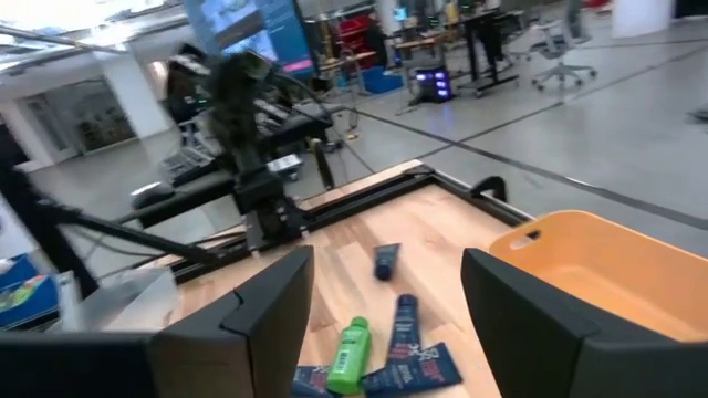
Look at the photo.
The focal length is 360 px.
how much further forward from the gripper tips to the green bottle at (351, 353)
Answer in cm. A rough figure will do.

23 centimeters

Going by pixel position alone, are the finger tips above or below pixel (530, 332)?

Above

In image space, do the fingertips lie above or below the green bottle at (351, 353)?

Above

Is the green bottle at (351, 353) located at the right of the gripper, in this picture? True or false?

False

